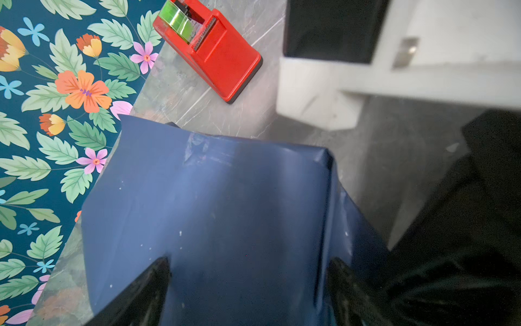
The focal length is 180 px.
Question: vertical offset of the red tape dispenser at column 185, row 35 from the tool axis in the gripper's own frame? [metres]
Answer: up by 0.118 m

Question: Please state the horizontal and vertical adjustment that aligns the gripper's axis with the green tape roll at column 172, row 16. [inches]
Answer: left by 3.4 in; up by 5.4 in

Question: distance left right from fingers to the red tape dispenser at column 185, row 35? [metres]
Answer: left by 0.070 m

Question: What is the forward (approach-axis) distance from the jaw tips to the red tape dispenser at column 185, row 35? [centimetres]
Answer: around 18.2 cm

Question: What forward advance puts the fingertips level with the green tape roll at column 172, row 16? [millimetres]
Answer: around 195 mm

